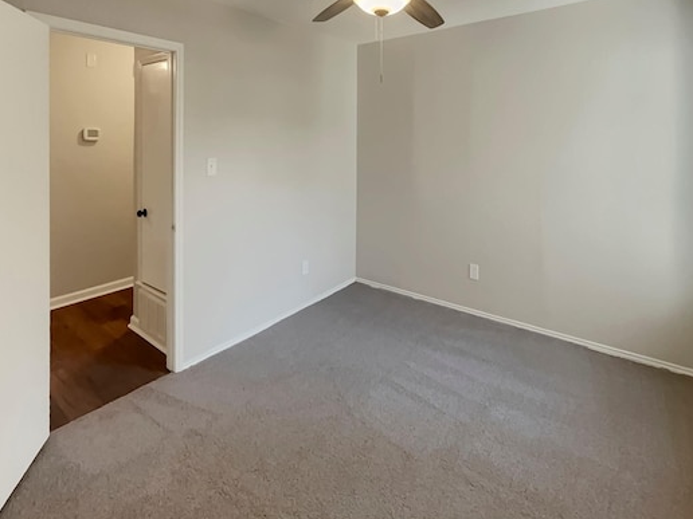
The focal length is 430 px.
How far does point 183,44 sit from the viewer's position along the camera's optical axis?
2.68 m

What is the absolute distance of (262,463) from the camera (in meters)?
2.06

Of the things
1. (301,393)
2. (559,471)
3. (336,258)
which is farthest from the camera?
(336,258)

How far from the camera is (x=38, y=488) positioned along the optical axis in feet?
6.31

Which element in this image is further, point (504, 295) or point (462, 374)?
point (504, 295)

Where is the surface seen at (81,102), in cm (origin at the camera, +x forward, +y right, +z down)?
(406, -245, -146)

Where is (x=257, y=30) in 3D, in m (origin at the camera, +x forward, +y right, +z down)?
(3.13, -0.65, -1.68)

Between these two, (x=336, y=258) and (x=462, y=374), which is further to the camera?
(x=336, y=258)

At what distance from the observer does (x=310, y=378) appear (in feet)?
9.21

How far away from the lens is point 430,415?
2.41 m

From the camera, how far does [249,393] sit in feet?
8.67

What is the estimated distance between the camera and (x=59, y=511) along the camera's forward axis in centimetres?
181

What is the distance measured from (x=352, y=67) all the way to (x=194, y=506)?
377 centimetres

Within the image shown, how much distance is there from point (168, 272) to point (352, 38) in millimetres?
2660

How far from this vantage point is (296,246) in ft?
12.6

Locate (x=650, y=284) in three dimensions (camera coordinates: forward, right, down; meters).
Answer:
(2.84, 2.04, 0.17)

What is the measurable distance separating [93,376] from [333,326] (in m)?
1.69

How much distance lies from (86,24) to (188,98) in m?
0.64

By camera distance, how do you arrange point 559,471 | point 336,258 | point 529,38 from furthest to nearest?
point 336,258, point 529,38, point 559,471

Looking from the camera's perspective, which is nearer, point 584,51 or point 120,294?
point 584,51

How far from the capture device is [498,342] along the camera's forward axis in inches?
129

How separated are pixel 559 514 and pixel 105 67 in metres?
4.88

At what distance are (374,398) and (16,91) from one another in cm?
224
